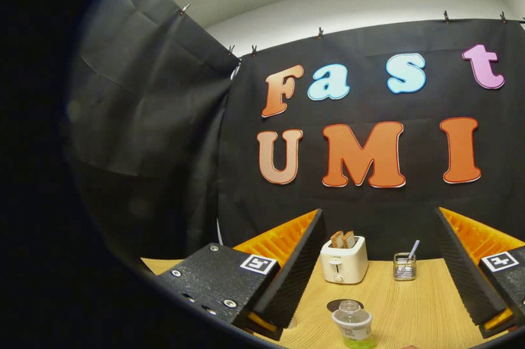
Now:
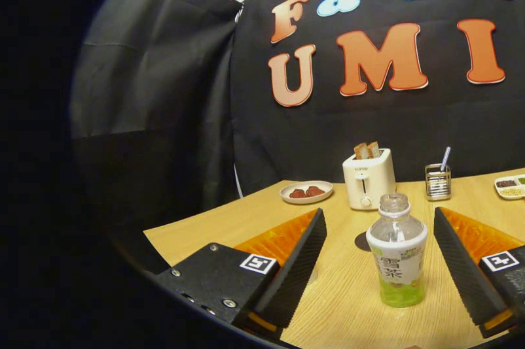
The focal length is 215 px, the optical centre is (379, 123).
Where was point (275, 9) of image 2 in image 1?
[269, 78]
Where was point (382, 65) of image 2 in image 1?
[364, 163]
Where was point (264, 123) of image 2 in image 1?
[249, 193]
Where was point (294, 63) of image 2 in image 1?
[281, 143]
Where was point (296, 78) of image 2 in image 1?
[282, 158]
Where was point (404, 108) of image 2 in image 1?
[381, 203]
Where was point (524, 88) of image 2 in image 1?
[498, 183]
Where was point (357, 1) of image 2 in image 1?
[347, 88]
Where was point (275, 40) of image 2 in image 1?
[265, 115]
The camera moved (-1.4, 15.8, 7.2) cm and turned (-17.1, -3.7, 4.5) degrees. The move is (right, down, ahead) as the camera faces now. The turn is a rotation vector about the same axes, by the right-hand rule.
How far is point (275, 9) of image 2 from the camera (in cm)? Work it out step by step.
Same point in image 1: (269, 78)
Lens distortion: too large to triangulate
Depth ≈ 88.2 cm
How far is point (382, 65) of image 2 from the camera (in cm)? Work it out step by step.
Same point in image 1: (364, 163)
Lens distortion: too large to triangulate
Depth ≈ 73.4 cm
